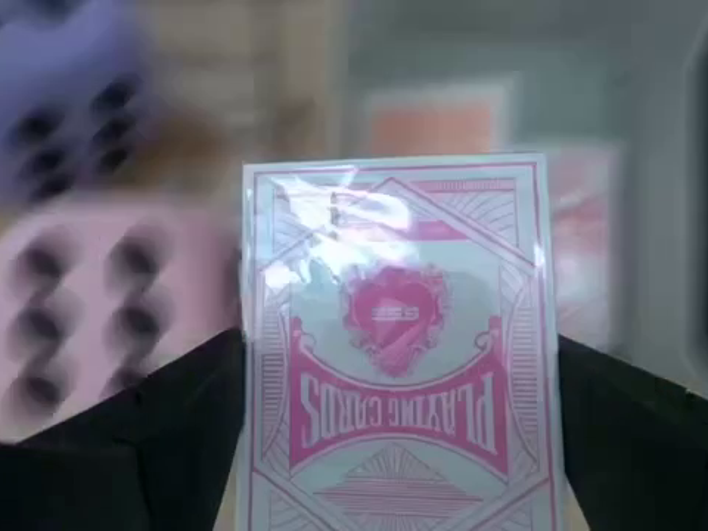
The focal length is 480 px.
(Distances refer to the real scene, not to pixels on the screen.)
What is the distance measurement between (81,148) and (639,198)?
0.759 ft

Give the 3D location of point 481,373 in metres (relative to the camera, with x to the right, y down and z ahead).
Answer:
(0.025, 0.022, 0.095)

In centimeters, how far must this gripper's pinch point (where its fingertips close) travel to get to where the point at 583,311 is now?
12.4

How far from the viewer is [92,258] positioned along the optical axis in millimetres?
148

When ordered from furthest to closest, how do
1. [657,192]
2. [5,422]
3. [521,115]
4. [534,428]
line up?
[521,115] → [657,192] → [5,422] → [534,428]

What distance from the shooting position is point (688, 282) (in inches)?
7.61

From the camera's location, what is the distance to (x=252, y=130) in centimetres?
24.1

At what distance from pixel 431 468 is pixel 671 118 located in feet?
0.631

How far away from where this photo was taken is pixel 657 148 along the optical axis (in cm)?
20.7

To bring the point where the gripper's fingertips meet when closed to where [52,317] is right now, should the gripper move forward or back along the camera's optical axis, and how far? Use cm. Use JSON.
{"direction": "forward", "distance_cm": 3.7}

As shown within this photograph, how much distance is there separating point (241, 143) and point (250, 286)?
159 millimetres

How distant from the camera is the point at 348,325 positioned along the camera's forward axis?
0.098m

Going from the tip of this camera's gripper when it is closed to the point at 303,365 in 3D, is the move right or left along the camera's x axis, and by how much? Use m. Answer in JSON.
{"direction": "left", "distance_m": 0.020}

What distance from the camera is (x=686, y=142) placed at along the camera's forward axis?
0.200 meters

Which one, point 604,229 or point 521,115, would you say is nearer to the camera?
point 604,229

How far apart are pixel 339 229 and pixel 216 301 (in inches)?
2.52

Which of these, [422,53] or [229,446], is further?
[422,53]

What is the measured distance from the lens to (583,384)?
8.6cm

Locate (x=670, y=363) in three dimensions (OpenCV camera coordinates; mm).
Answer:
(125, 39, 189)

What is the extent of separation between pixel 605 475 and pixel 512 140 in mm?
179

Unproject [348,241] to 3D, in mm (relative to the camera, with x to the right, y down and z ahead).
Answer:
(-1, -5, 99)

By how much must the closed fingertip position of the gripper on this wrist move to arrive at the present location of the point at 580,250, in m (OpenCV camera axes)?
(0.086, -0.026, 0.095)

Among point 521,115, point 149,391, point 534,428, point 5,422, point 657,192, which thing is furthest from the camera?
point 521,115

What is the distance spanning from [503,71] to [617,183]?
0.076 m

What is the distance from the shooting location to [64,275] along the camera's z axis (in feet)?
0.486

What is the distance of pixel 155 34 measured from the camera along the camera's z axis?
24.9cm

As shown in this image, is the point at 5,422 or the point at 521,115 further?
the point at 521,115
